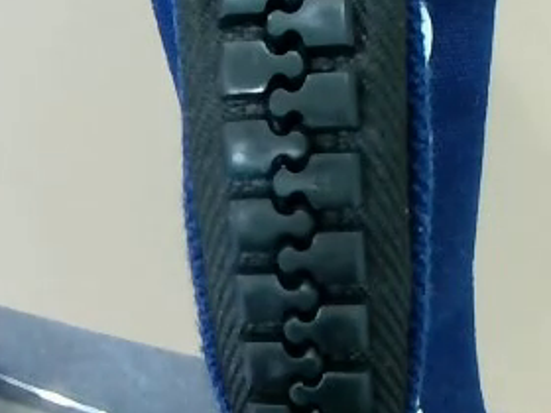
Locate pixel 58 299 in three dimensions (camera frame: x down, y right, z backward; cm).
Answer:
(6.4, -14.9, -47.3)

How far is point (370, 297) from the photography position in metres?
0.069

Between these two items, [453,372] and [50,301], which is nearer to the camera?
[453,372]

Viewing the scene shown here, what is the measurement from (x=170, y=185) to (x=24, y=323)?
1.393 m

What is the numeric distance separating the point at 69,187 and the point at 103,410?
1.397m

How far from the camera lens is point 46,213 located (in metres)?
0.453

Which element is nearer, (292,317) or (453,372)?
(292,317)

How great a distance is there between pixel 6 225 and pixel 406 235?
0.438 m

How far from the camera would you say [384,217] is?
0.221 feet

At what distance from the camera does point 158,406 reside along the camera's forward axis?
165.3cm

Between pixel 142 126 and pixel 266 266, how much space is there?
362 millimetres

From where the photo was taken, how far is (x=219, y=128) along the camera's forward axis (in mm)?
67

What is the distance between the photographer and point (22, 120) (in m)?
0.435

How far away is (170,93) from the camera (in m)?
0.408

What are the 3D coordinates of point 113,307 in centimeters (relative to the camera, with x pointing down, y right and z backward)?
(6.7, -10.8, -46.4)

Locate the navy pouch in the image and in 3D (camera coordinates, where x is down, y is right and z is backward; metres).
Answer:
[307,207], at (0.000, 0.003, -0.067)

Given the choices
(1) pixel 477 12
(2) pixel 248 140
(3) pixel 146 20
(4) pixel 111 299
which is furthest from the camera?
(4) pixel 111 299

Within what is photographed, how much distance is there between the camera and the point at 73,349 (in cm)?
165.8
